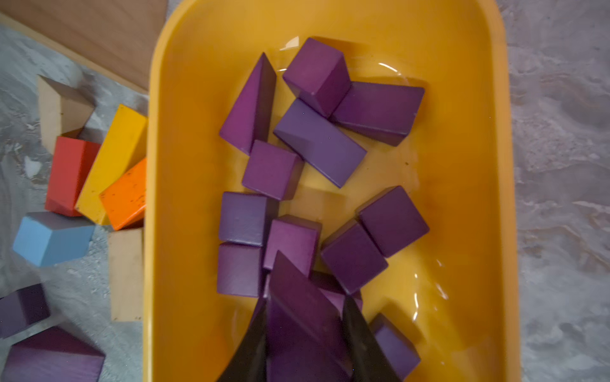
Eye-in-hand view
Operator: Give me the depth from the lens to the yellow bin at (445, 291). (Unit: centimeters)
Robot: about 12.2 cm
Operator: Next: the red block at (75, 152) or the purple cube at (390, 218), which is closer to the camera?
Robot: the purple cube
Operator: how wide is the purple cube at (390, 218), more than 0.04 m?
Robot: no
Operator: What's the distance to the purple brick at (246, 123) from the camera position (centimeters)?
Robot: about 13.8 cm
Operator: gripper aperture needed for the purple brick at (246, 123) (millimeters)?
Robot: about 24 mm
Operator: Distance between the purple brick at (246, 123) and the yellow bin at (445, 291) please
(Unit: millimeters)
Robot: about 151 mm
